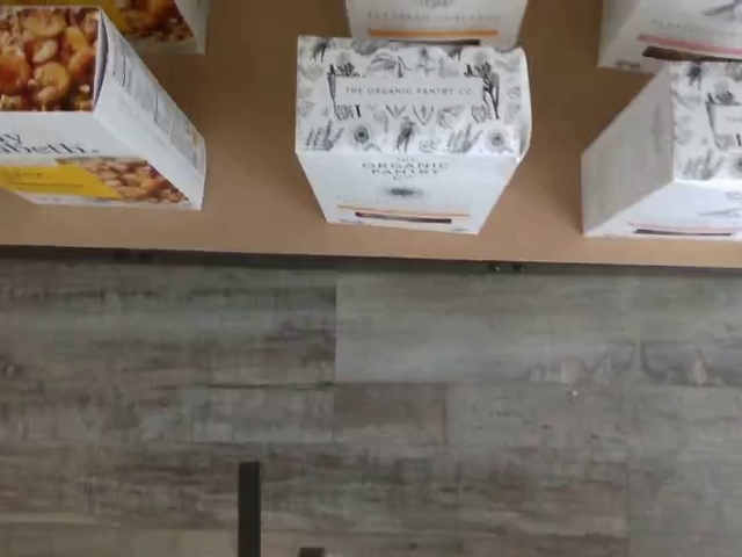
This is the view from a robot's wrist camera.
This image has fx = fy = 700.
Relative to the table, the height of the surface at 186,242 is 0.0 inches.
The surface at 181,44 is 0.6 inches above the table.
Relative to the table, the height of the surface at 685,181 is 7.0 inches.
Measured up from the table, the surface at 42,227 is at 0.0 inches.
